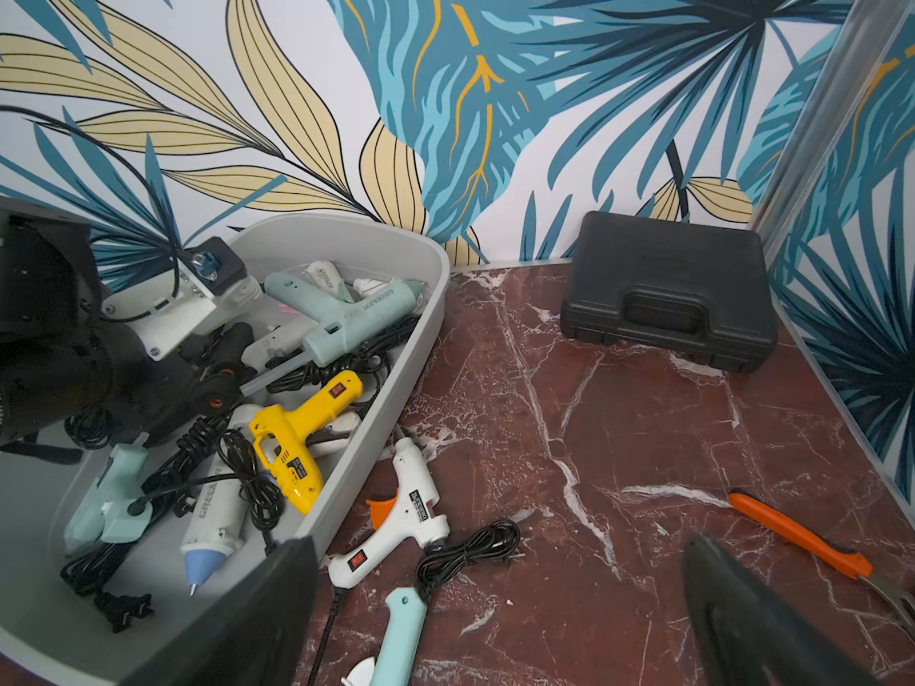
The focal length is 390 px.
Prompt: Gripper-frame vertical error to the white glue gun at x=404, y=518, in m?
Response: down 0.219 m

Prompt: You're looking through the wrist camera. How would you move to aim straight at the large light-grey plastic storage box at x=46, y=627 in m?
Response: left 0.346 m; down 0.229 m

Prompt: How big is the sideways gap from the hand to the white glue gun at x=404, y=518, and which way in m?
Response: left 0.089 m

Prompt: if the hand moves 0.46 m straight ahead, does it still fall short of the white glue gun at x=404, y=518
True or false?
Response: false

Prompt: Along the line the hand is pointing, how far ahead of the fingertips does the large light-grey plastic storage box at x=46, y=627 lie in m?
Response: ~0.106 m

